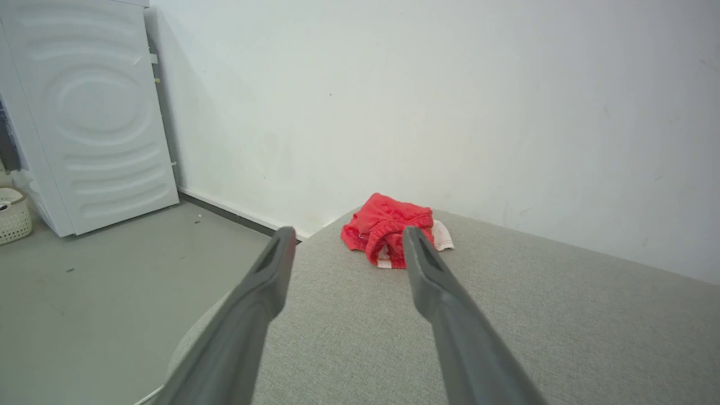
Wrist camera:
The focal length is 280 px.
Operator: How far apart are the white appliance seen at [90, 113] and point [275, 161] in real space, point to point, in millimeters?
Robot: Somewhere around 721mm.
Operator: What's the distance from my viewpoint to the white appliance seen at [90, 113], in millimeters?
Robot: The depth is 997mm.
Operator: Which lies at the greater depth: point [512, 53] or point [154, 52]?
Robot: Point [154, 52].
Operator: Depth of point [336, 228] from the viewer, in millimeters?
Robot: Around 514mm.
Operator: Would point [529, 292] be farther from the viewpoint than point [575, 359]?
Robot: Yes.
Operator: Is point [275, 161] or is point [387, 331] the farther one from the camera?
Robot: Point [275, 161] lies farther out.
